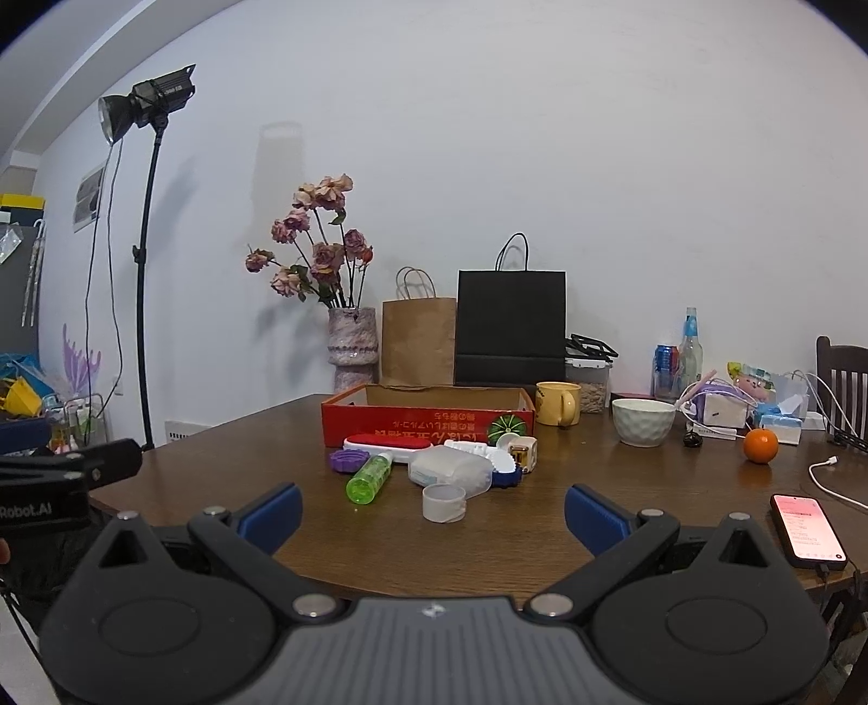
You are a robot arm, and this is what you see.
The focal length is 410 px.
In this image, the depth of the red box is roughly 0.59 m.
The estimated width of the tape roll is 0.04 m.
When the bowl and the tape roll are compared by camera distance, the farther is the bowl.
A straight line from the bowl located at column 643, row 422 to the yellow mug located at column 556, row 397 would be 0.20 m long.
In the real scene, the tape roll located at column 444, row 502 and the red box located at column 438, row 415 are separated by 0.22 m, point to point.
